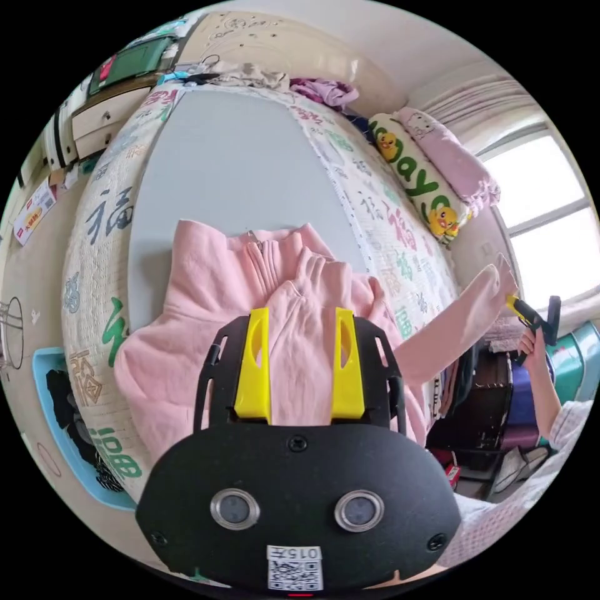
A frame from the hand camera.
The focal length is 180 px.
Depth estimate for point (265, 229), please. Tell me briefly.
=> Estimated at 28.5 centimeters.
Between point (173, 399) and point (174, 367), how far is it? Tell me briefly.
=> My estimate is 4.3 centimeters.
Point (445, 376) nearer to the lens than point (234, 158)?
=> no
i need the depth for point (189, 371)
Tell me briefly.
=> Around 18.7 centimeters.
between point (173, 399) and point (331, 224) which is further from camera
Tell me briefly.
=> The farther one is point (331, 224).
